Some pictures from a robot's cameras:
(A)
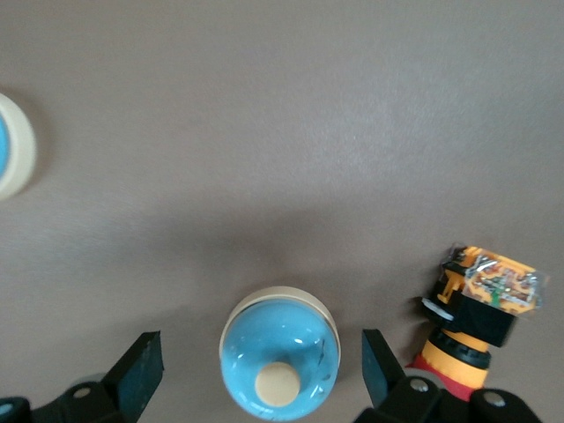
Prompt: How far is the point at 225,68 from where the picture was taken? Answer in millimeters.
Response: 177 mm.

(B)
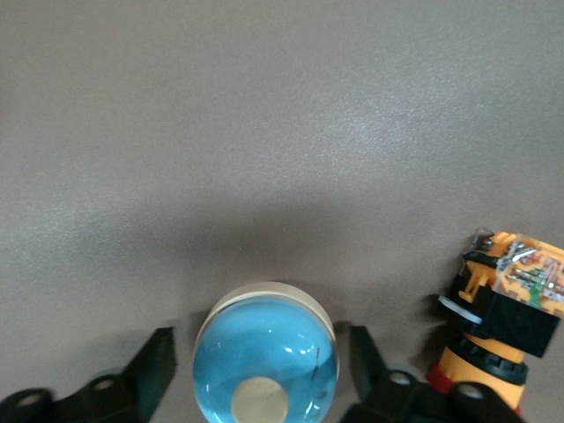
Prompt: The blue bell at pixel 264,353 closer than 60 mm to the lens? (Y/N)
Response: N.

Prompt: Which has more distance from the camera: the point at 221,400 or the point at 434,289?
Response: The point at 434,289.

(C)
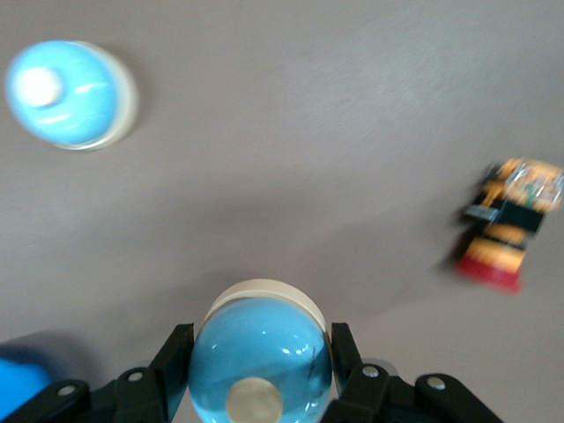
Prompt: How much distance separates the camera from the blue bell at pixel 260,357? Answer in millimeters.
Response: 120 mm.

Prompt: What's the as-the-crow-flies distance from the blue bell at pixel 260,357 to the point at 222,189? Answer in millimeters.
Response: 127 mm.

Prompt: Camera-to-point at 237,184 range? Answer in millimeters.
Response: 223 mm.

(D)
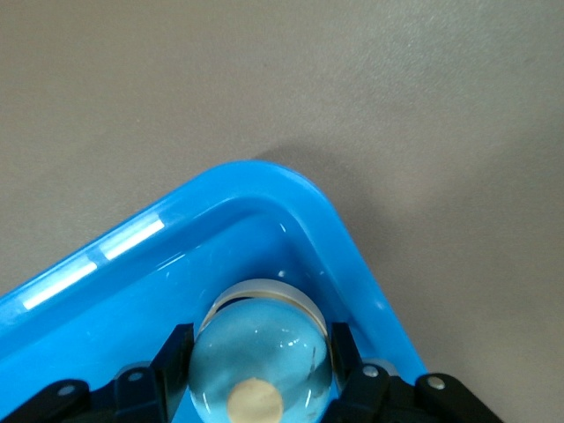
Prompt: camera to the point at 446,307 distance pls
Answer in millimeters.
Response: 157 mm.

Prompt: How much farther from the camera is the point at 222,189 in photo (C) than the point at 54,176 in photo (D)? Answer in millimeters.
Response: 62 mm.

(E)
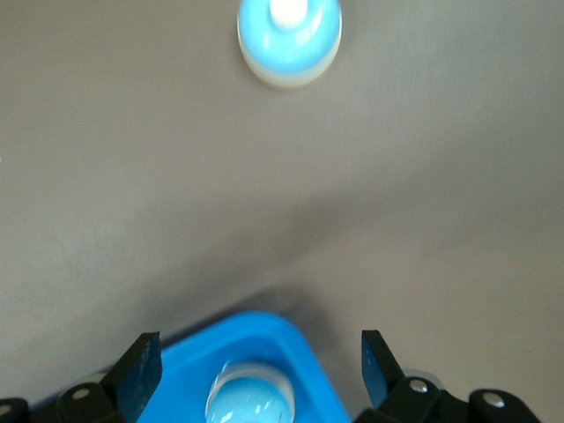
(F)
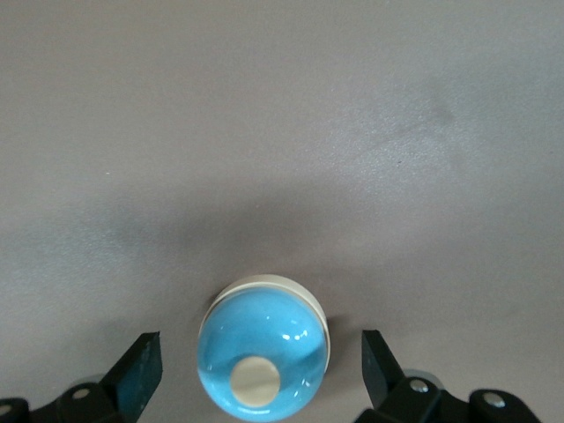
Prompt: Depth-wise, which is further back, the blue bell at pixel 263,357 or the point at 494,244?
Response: The point at 494,244.

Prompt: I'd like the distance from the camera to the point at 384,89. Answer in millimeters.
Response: 162 mm.

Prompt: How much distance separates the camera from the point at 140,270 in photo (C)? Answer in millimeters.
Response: 235 mm.

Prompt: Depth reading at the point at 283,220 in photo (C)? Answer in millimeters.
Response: 225 mm.

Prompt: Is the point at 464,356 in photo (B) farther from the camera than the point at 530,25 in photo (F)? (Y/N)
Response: N.

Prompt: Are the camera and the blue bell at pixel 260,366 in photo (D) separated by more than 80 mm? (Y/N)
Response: Y.

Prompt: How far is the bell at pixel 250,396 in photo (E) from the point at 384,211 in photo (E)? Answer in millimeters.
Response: 151 mm.

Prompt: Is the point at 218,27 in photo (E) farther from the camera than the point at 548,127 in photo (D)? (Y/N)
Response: Y.

